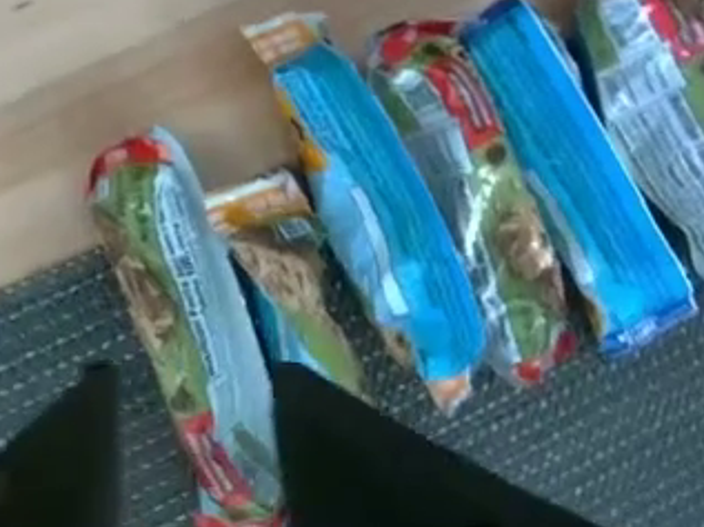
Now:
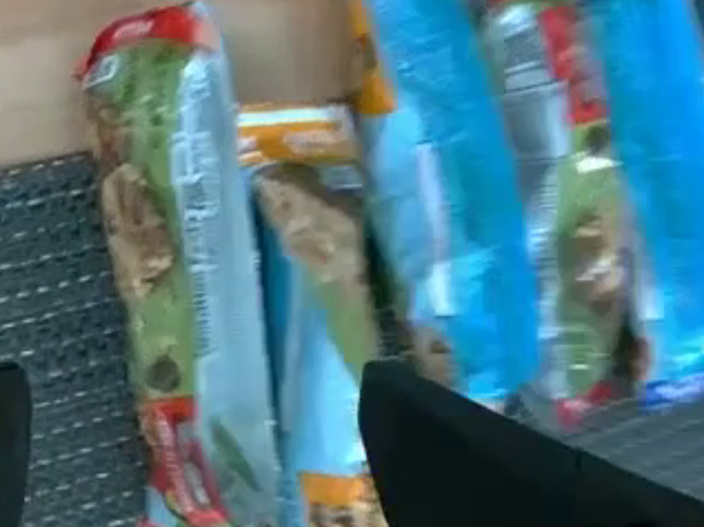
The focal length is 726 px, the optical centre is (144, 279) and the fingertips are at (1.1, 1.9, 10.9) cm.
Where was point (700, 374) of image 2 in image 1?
[649, 319]
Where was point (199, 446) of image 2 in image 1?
[221, 448]
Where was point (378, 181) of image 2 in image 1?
[328, 221]
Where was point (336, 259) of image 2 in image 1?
[299, 291]
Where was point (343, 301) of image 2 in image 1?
[310, 321]
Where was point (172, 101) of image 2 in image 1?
[151, 203]
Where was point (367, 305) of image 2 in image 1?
[330, 321]
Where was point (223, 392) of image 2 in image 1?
[235, 404]
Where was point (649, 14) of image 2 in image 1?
[520, 46]
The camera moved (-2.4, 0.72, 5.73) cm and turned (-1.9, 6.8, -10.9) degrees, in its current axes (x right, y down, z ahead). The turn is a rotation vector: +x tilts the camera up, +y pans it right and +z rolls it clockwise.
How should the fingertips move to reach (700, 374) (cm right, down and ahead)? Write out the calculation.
Same point in image 1: (649, 319)
Lens distortion: small
Without the rotation = (649, 319) rotated by (1.9, -6.8, 10.9) degrees = (517, 373)
Disparity in x = 517 − 700 = -183 px
Pixels from centre = 517 − 144 = 373 px
Depth = (focal length × move right − pixels from centre × move ahead) / disparity = (726 × (-2.4) − 373 × 5.73) / (-183) = (-1742.4 − 2137.29) / (-183) = -3879.69 / (-183) = 21.2 cm
Right of the camera ≈ 16.5 cm
Down from the camera ≈ 2.8 cm
From the fingertips = (right, down, depth) − fingertips = (16.5, 2.8, 21.2) − (1.1, 1.9, 10.9) = (15.4, 0.9, 10.3) cm
Would the fingertips close on that exact spot? no
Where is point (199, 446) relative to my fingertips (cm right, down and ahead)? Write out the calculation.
Same point in image 1: (221, 448)
Lens distortion: small
Without the rotation = (221, 448) rotated by (1.9, -6.8, 10.9) degrees = (104, 426)
Disparity in x = 104 − 199 = -95 px
Pixels from centre = 104 − 144 = -40 px
Depth = (focal length × move right − pixels from centre × move ahead) / disparity = (726 × (-2.4) − (-40) × 5.73) / (-95) = (-1742.4 − (-229.2)) / (-95) = -1513.2 / (-95) = 15.9 cm
Right of the camera = (x − centre x) × depth / focal length = (199 − 144) × 15.9 / 726 = 1.2 cm
Down from the camera = (y − centre y) × depth / focal length = (446 − 279) × 15.9 / 726 = 3.7 cm
From the fingertips = (right, down, depth) − fingertips = (1.2, 3.7, 15.9) − (1.1, 1.9, 10.9) = (0.1, 1.8, 5.0) cm
Would the fingertips close on that exact spot? no
